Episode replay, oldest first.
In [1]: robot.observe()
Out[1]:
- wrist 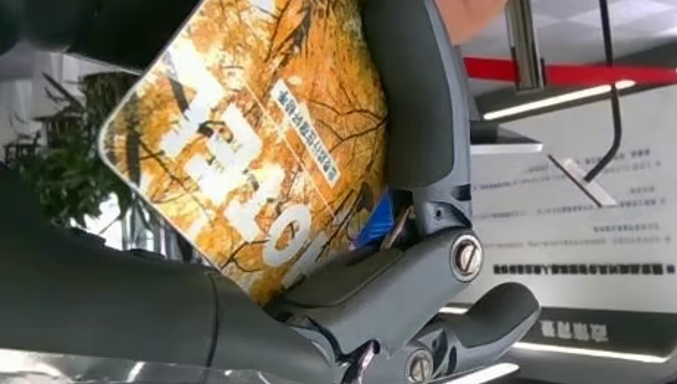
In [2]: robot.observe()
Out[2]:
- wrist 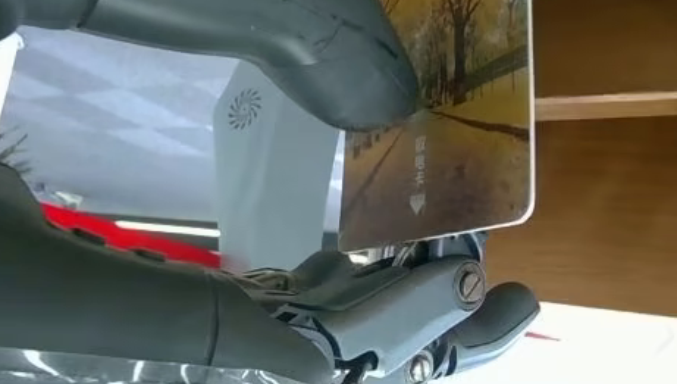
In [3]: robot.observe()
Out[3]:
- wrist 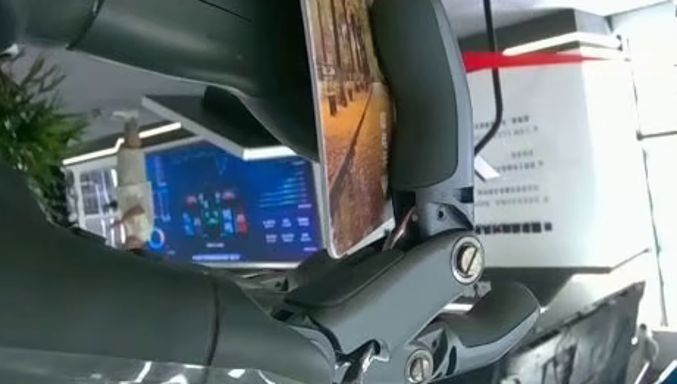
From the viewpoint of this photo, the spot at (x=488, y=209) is 4.87 meters away.
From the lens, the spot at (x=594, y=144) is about 4.20 meters away.
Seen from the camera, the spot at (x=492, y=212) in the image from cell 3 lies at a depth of 4.83 meters.
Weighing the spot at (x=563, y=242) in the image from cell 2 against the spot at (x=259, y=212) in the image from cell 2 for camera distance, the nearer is the spot at (x=563, y=242) in the image from cell 2.
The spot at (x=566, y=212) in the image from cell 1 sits 4.66 meters from the camera.
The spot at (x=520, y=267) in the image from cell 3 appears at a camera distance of 4.63 meters.
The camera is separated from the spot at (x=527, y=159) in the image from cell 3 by 4.58 meters.
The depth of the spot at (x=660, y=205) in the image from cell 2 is 0.17 meters.
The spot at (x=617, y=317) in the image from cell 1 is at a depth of 4.30 meters.
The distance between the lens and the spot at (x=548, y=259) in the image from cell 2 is 0.19 meters.
